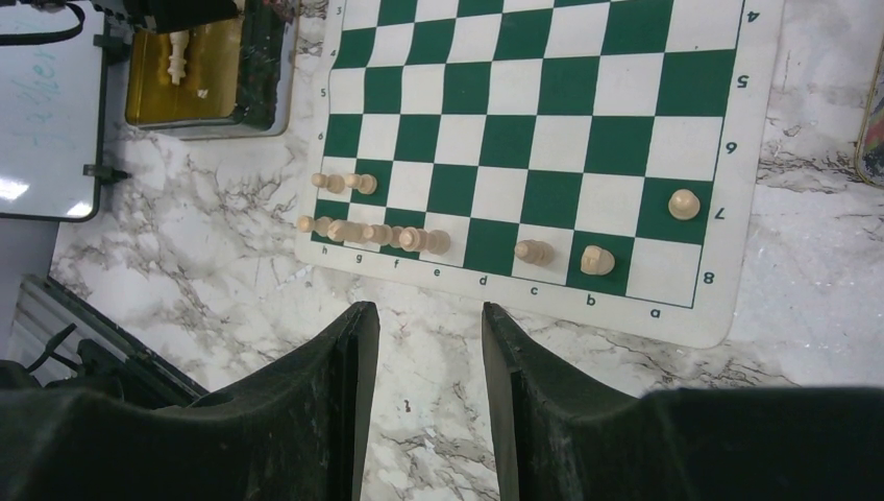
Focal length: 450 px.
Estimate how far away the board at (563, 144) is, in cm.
33.5
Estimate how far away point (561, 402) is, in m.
0.069
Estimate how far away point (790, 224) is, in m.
0.240
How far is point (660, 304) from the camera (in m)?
0.267
